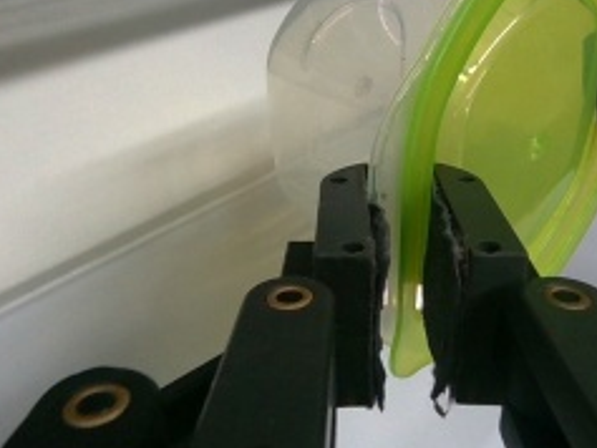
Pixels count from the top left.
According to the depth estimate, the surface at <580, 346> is 2 inches from the camera.
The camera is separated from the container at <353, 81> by 5 inches.
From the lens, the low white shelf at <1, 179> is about 7 inches away.
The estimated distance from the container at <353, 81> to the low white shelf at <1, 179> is 5 inches.
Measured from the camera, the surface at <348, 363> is 3 inches away.
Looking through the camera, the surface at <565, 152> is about 6 inches away.
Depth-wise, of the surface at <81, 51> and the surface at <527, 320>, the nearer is the surface at <527, 320>.
